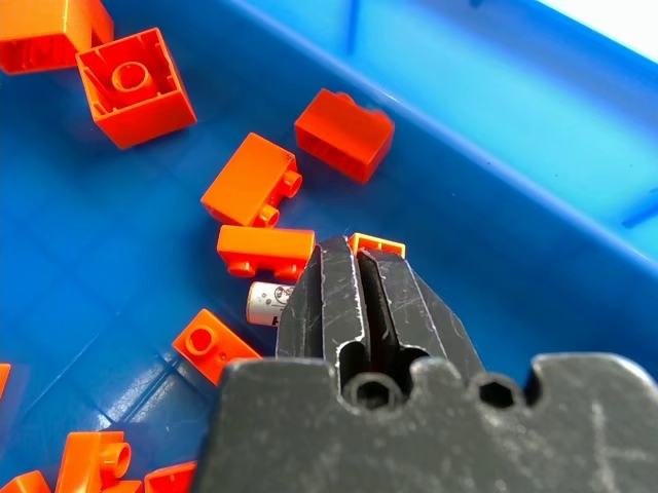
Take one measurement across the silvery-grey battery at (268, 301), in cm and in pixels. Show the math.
Actual span ≈ 1.3 cm
Opposite edges: (265, 324), (272, 284)
Span in pixels = √((272 − 265)² + (324 − 284)²) = 41 px
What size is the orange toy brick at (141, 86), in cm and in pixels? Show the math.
Actual span ≈ 3.3 cm
Opposite edges: (89, 105), (177, 74)
Span in pixels = √((177 − 89)² + (105 − 74)²) = 93 px
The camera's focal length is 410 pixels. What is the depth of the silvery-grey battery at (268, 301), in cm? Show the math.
Distance from the camera = focal length × actual span / span in pixels = 410 × 1.3 / 41 = 13.0 cm
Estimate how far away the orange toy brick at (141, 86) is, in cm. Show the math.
Distance from the camera = focal length × actual span / span in pixels = 410 × 3.3 / 93 = 14.5 cm
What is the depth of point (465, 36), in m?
0.120
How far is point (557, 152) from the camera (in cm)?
13.1
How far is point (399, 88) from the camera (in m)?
0.152
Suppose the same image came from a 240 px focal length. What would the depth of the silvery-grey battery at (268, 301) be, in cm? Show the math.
Distance from the camera = focal length × actual span / span in pixels = 240 × 1.3 / 41 = 7.6 cm
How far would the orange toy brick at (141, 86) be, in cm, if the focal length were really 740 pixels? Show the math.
Distance from the camera = focal length × actual span / span in pixels = 740 × 3.3 / 93 = 26.3 cm
